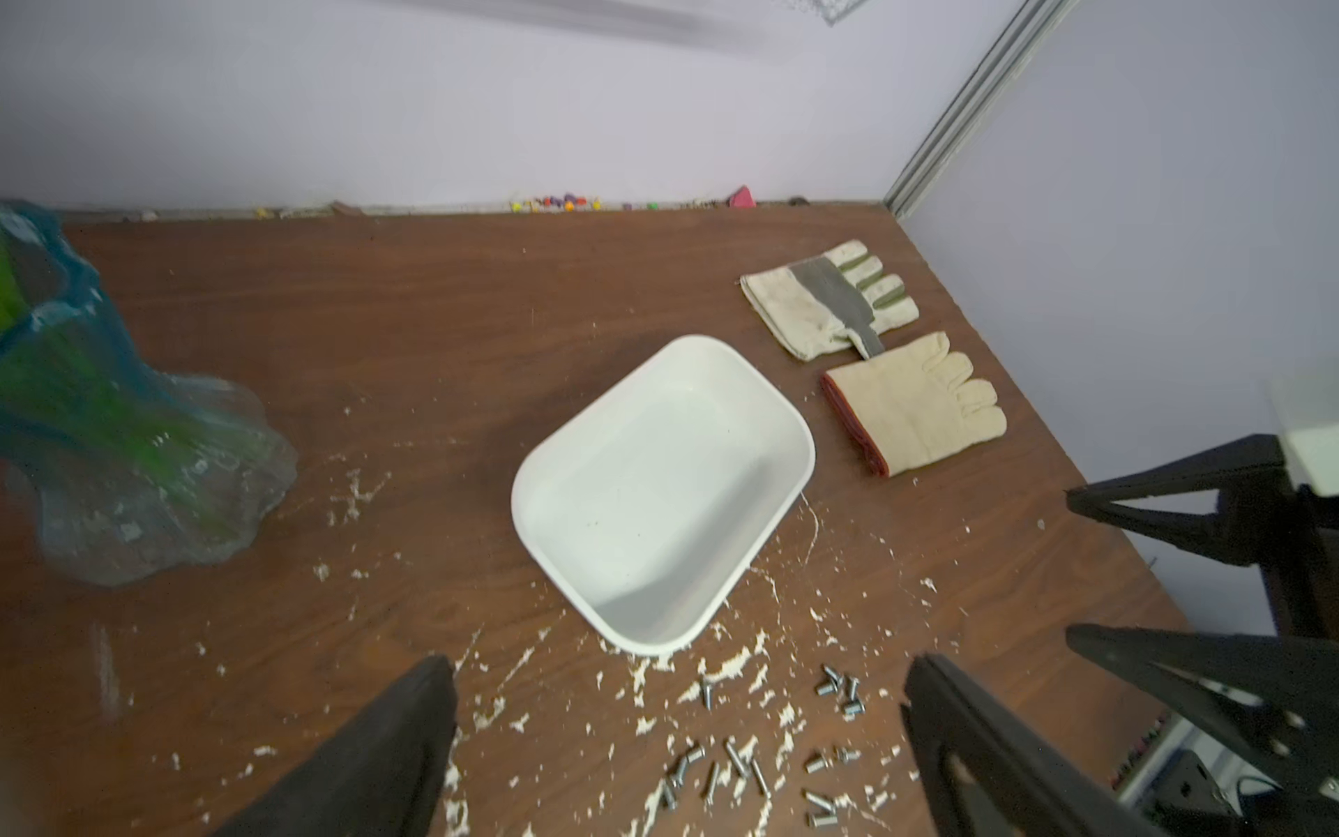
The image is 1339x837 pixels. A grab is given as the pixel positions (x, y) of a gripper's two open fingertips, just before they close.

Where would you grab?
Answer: [[708, 532], [753, 594]]

